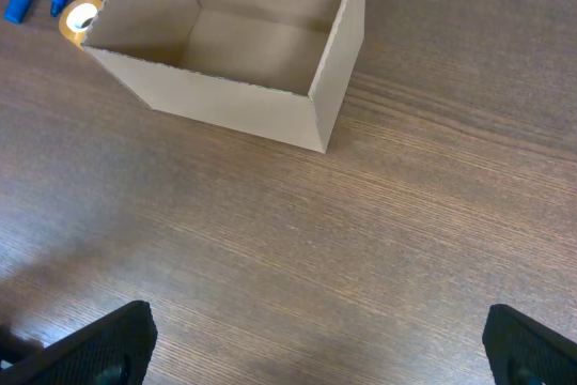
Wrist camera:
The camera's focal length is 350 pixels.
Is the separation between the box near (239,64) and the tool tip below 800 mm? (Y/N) Y.
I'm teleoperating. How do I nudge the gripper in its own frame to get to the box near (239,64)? Left 88 mm / up 41 mm / forward 317 mm.
